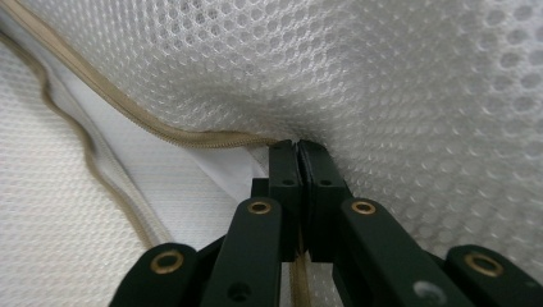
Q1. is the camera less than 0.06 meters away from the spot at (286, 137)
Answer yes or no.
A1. no

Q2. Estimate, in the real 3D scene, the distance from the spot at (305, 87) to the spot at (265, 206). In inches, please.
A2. Around 2 inches.

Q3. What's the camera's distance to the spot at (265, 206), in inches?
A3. Close to 3 inches.

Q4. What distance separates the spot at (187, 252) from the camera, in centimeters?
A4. Maybe 6 centimeters.

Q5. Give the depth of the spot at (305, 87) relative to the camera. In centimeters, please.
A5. The depth is 11 centimeters.

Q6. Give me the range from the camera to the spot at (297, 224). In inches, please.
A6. About 3 inches from the camera.

